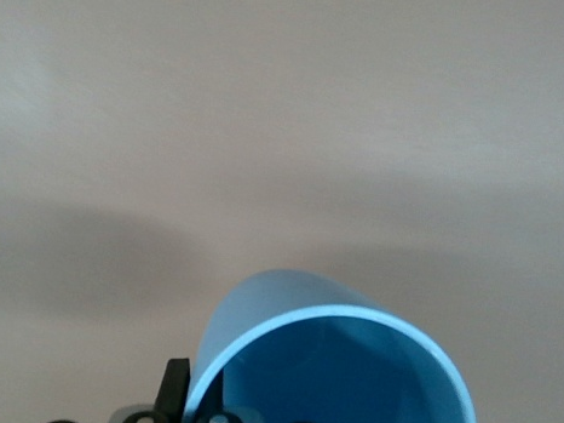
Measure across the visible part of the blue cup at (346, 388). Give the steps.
Real span ~ 7.9 cm
Opposite edges: (190, 388), (466, 388)
Apparent span = 466 - 190 = 276 px
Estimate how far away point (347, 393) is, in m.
0.205
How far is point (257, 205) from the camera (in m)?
0.316
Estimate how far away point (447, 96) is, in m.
0.307
